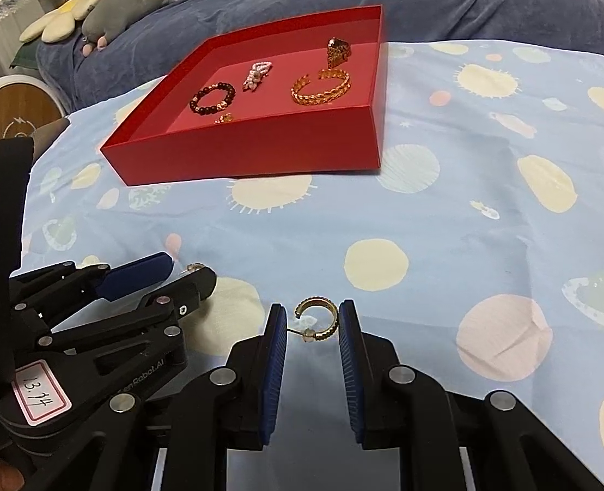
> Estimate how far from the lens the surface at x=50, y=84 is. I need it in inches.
Around 36.1 inches
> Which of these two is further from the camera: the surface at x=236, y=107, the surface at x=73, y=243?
The surface at x=236, y=107
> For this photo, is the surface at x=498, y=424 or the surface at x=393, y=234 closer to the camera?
The surface at x=498, y=424
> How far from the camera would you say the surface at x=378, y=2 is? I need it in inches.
Around 24.1 inches
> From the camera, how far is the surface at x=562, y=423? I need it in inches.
Around 3.9 inches
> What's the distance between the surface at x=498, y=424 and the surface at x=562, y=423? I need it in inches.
Around 3.6 inches
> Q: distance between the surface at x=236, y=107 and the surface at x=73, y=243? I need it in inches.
Around 8.4 inches
